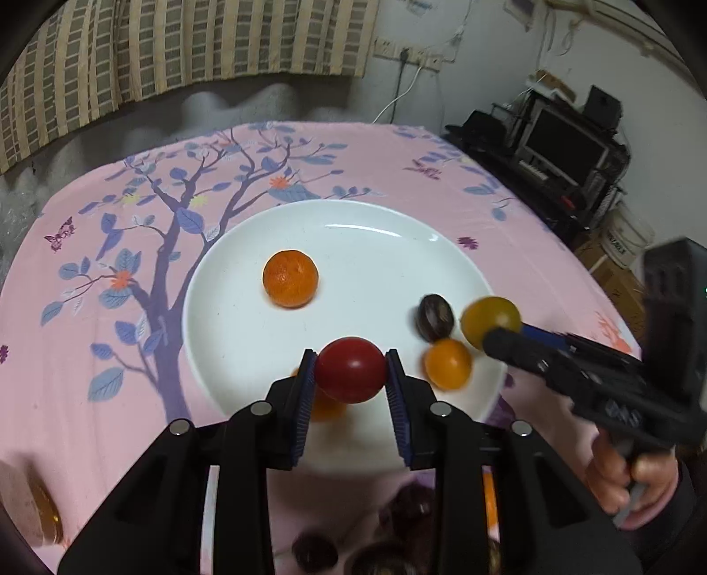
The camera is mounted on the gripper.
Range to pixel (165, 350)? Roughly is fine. 17 cm
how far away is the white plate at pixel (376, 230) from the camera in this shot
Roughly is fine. 28 cm
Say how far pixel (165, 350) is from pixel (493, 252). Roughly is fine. 37 cm
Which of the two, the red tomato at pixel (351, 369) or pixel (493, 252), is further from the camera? Pixel (493, 252)
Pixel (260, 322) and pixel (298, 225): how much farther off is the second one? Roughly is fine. 6 cm
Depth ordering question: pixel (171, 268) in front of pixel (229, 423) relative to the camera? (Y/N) N
